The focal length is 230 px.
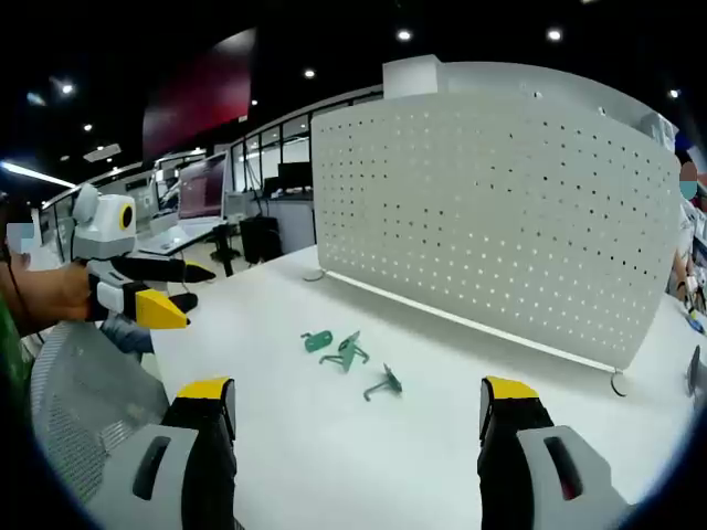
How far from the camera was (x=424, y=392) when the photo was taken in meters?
0.248

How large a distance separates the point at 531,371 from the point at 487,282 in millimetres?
157

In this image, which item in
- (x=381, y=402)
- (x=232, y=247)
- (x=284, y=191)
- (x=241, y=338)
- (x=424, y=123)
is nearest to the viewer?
(x=381, y=402)

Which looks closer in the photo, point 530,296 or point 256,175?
point 530,296

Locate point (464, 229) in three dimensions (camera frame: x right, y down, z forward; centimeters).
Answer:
(15.9, -6.6, 31.7)

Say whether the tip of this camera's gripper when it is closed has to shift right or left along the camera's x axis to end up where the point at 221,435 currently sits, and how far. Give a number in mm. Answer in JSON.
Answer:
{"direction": "left", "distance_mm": 58}

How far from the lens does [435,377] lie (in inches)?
10.56

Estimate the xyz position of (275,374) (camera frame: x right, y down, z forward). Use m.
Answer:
(-0.108, 0.135, 0.276)

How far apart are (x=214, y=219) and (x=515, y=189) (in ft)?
2.666

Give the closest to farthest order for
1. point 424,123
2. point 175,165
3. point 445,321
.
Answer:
point 424,123
point 445,321
point 175,165

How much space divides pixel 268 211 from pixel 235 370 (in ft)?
8.491

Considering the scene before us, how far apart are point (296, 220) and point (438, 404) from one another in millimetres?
2317

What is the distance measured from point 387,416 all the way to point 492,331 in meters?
0.235

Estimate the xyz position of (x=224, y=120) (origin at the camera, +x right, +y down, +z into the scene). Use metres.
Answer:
(-0.374, -0.431, 0.474)

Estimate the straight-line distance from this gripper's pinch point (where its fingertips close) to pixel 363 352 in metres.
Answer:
0.190

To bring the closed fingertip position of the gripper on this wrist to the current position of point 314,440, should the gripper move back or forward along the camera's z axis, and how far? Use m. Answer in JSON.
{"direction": "forward", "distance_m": 0.065}

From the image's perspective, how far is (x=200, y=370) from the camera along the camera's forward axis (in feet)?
0.868

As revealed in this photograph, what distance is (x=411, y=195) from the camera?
0.356 metres

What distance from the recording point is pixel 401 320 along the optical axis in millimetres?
385

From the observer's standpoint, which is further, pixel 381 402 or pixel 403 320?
pixel 403 320

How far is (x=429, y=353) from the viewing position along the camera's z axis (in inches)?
12.19

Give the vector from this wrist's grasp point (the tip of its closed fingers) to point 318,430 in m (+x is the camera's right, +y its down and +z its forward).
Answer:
(-0.052, 0.111, 0.077)

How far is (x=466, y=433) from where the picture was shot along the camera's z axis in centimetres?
18.6

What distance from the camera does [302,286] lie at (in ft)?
1.665

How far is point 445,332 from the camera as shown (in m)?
0.350

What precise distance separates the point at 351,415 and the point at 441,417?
0.100 m
